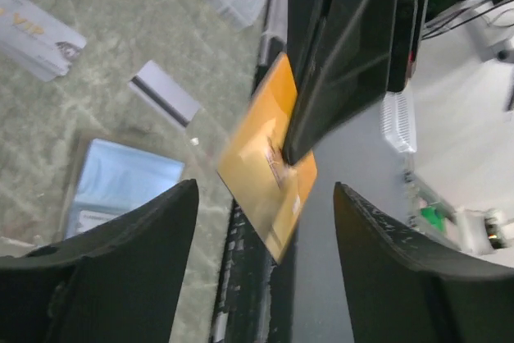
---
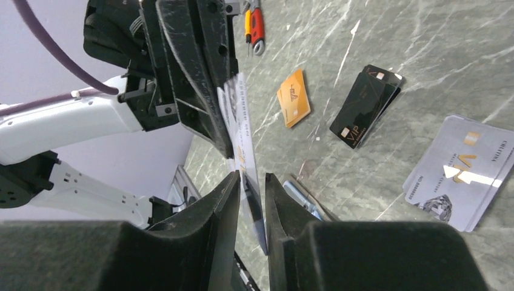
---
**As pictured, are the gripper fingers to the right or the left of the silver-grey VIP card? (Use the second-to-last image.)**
right

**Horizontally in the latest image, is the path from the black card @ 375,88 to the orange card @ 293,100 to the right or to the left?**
left

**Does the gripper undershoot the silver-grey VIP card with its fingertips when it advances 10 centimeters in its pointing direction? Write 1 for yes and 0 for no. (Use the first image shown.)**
1

